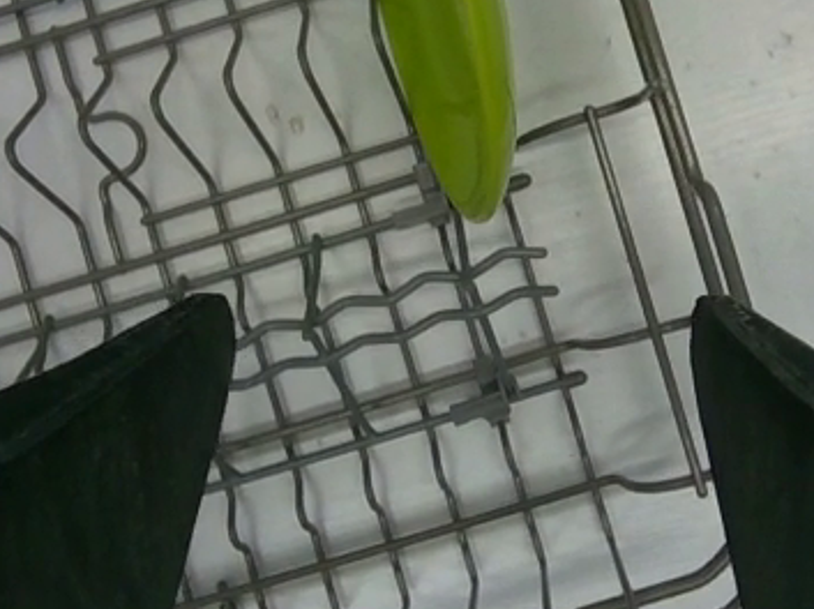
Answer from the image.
the lime green plate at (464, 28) distance (gripper tips): 4.2 inches
side shift to align with the dish rack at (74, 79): Left by 6.5 inches
viewer distance to the dish rack: 14.5 inches
